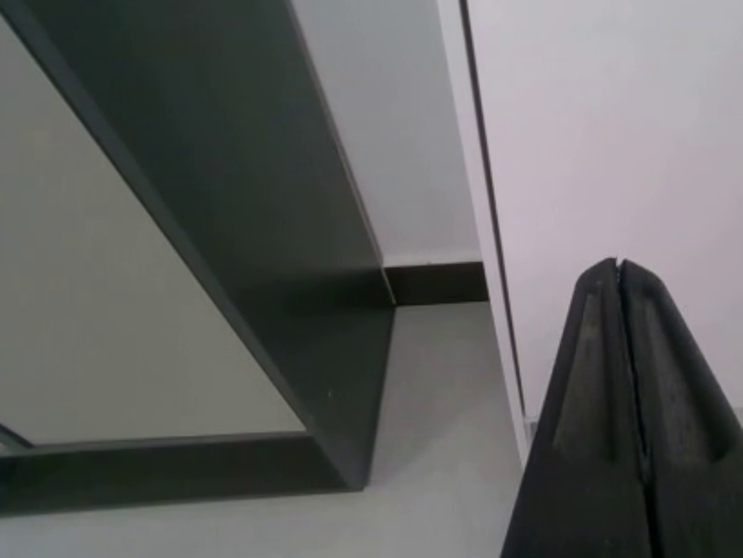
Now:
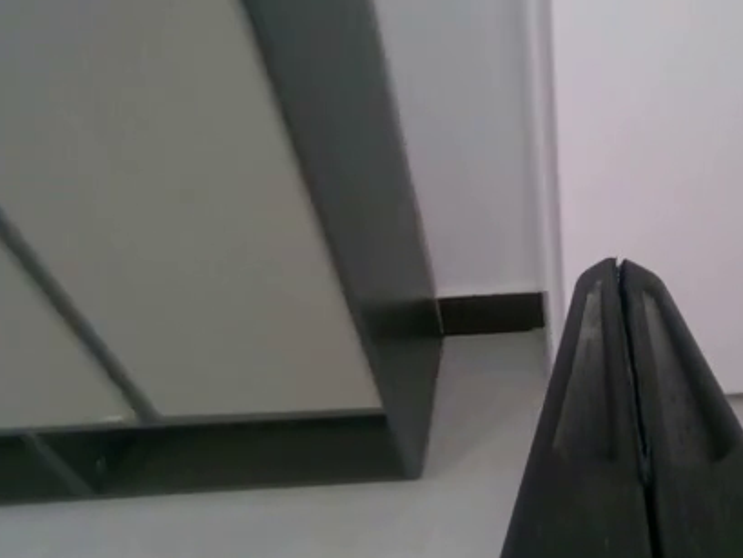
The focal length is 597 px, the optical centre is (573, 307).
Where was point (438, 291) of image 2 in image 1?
[385, 260]
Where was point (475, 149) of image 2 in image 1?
[413, 97]
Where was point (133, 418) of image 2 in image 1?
[2, 448]
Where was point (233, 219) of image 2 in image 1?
[58, 236]
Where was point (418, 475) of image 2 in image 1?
[364, 482]
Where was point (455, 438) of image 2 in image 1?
[406, 435]
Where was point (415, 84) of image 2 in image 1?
[327, 14]
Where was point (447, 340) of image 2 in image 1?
[399, 311]
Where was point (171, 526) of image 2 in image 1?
[84, 543]
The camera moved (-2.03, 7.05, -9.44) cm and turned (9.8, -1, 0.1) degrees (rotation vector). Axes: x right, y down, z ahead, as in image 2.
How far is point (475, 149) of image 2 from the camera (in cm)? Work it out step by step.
Match in image 1: (413, 97)
Lens distortion: small
Corrected for the turn = (413, 97) rotated by (-9.8, 1, -0.1) degrees = (431, 207)
Shift in y = 207 − 149 = 58 px
Pixels from centre = 207 − 307 = -100 px
Depth = (focal length × move down − pixels from centre × move ahead) / shift = (597 × 7.05 − (-100) × (-9.44)) / 58 = (4208.85 − 944) / 58 = 3264.85 / 58 = 56.3 cm
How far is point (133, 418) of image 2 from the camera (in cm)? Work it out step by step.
Match in image 1: (2, 448)
Lens distortion: too large to triangulate
Depth by eye ≈ 47.9 cm
